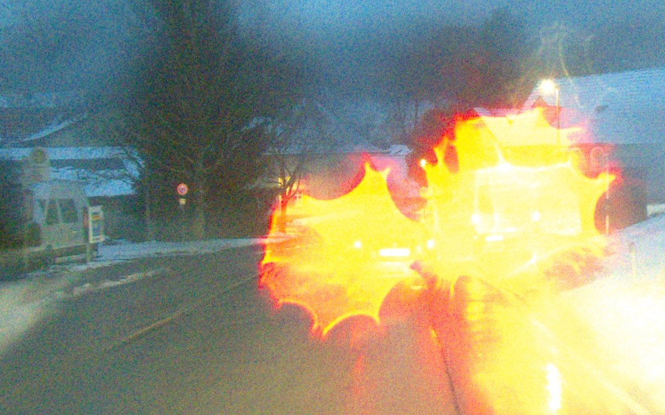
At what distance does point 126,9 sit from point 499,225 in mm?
17329

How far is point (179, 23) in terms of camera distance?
122ft

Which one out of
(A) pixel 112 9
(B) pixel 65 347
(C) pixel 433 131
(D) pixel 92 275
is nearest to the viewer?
(B) pixel 65 347

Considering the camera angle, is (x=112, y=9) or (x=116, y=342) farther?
(x=112, y=9)

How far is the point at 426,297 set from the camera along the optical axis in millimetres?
16359

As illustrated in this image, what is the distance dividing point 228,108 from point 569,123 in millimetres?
31485

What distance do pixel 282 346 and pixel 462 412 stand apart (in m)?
4.48

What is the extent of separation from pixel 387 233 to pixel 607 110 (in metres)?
54.1

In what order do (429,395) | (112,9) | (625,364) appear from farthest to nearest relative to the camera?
(112,9) > (625,364) > (429,395)

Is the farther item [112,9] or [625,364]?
[112,9]

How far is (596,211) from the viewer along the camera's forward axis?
37.7m

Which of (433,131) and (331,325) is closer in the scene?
(331,325)

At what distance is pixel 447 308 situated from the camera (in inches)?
626

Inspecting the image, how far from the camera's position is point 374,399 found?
25.9 feet

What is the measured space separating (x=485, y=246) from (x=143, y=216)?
30.8 meters

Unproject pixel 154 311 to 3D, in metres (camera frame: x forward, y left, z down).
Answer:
(17.27, 3.15, 1.76)

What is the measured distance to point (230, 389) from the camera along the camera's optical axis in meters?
8.77

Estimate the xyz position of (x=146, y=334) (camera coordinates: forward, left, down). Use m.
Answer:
(14.16, 2.70, 1.77)

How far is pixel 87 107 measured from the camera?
3747cm

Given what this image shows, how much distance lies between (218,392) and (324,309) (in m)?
7.41

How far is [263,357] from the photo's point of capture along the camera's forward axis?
34.9ft

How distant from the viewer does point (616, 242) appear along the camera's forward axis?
2873cm

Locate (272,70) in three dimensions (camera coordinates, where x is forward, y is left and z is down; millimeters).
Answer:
(42543, 2611, -5795)
